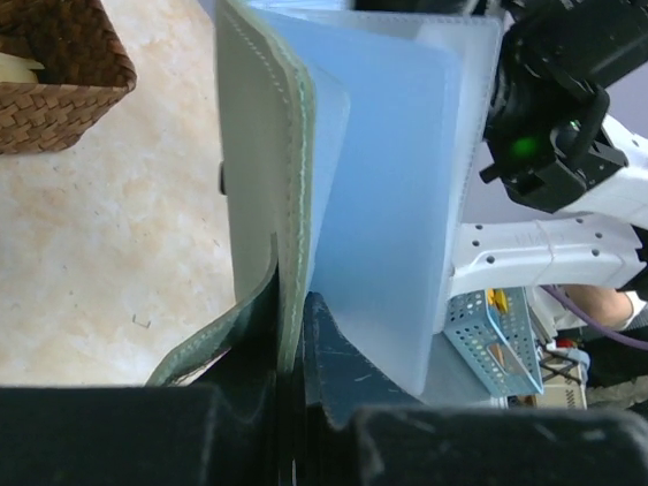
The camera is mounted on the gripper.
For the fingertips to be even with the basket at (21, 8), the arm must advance 261 mm.
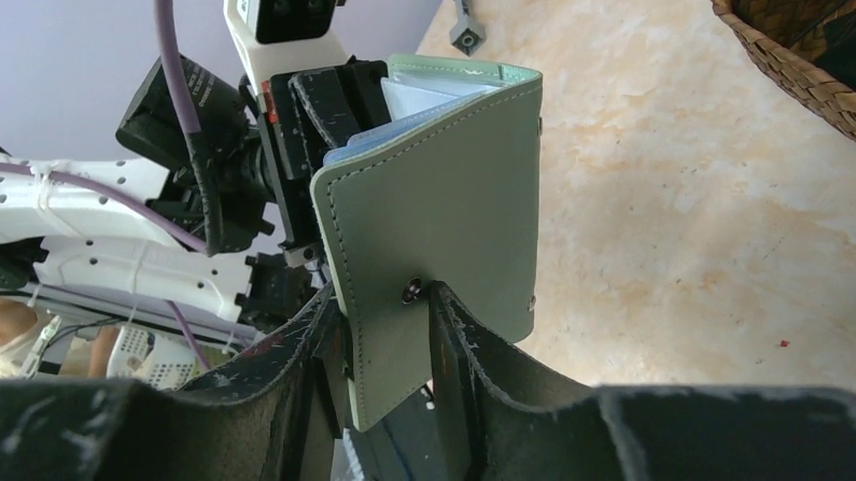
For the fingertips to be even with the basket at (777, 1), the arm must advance 173 mm.
